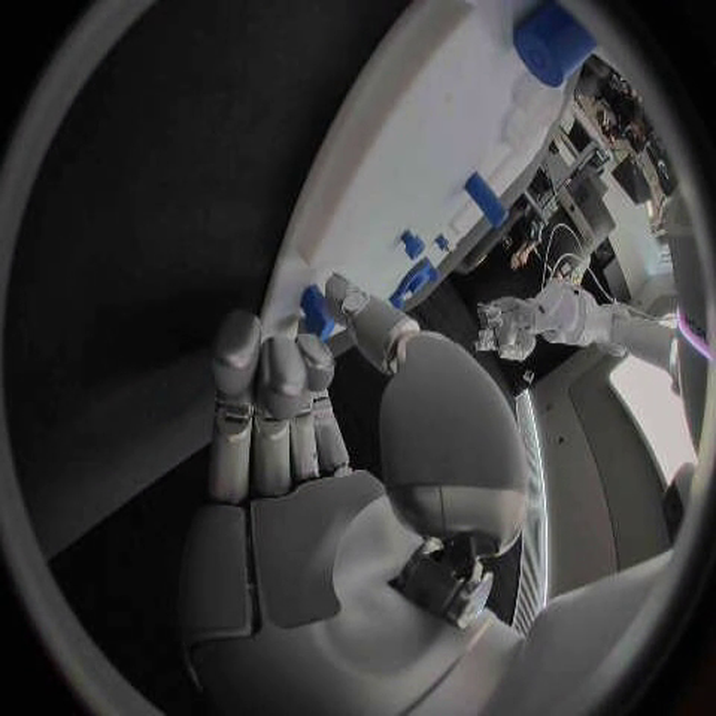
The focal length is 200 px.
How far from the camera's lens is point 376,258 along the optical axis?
0.469 ft

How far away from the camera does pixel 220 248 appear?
0.065m

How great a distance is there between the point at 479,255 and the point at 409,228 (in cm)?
161.0

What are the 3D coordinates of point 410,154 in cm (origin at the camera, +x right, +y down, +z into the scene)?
(2.5, -7.0, 6.7)

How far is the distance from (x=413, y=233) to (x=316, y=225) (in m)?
0.103

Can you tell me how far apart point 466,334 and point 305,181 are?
271.1 cm

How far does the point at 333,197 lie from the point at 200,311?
2.90 inches

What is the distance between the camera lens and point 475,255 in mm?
1307

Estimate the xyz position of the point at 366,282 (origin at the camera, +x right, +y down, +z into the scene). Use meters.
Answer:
(0.013, -0.053, 0.173)

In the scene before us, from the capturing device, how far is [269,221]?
74 mm

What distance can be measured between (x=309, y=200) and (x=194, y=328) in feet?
0.247

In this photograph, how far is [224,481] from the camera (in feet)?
0.221

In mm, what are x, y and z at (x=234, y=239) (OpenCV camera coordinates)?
(-47, -38, 68)

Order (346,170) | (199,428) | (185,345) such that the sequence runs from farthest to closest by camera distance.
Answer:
(199,428) → (185,345) → (346,170)

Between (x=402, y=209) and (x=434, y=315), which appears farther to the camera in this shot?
(x=434, y=315)

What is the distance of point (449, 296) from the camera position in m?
2.434

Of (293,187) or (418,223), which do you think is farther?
(418,223)

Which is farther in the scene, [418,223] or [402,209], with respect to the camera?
[418,223]

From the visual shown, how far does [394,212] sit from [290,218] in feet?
0.190

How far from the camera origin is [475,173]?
11.5cm

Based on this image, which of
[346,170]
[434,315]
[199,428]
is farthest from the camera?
[434,315]

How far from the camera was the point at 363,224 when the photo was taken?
0.092 m

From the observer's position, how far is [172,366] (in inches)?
3.42
